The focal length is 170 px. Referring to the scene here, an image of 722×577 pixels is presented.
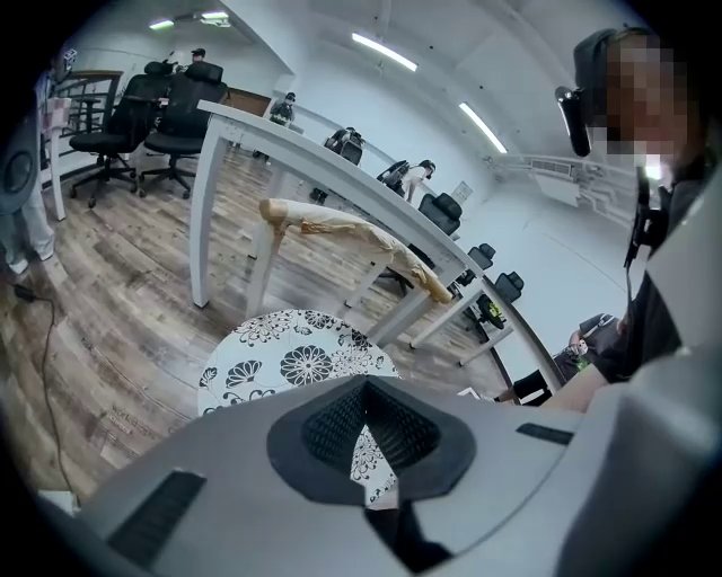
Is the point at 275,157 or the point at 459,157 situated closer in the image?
the point at 275,157

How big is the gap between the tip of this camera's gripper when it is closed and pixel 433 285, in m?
0.29

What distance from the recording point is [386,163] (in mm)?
3643

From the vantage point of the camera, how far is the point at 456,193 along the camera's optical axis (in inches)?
151.33

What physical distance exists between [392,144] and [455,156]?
5.256ft

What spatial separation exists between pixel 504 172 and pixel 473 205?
4.020 ft

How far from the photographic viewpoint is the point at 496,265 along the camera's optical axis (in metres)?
2.93

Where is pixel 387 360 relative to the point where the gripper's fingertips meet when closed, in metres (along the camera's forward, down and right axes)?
(0.318, 0.129, 0.055)

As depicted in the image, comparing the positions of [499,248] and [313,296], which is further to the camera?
[499,248]

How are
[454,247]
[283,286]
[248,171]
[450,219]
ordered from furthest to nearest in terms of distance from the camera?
[248,171]
[450,219]
[283,286]
[454,247]

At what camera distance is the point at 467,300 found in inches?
40.29

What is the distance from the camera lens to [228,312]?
2.239 feet

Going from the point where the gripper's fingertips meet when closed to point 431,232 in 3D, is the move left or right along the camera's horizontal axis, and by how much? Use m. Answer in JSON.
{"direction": "right", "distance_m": 0.155}

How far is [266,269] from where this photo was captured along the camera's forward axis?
24.8 cm

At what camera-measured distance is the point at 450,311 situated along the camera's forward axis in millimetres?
1130

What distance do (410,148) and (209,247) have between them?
14.855 ft

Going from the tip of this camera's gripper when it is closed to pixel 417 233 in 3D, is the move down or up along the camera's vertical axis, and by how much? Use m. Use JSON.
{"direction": "up", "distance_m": 0.197}

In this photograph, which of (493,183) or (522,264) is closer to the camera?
(522,264)

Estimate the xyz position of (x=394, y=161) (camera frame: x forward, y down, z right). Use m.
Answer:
(3.580, -3.173, 0.750)

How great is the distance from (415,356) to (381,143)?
4530mm

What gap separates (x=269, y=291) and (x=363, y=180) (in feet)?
2.75

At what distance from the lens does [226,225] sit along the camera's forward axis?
1.04m

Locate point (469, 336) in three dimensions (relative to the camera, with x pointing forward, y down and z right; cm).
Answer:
(216.2, 65.0, 150.6)

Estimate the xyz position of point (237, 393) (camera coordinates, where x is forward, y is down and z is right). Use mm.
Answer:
(208, 162, -197)

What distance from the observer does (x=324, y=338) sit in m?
0.38

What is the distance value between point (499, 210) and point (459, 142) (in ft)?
6.37

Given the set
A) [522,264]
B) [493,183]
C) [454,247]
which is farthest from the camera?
[493,183]
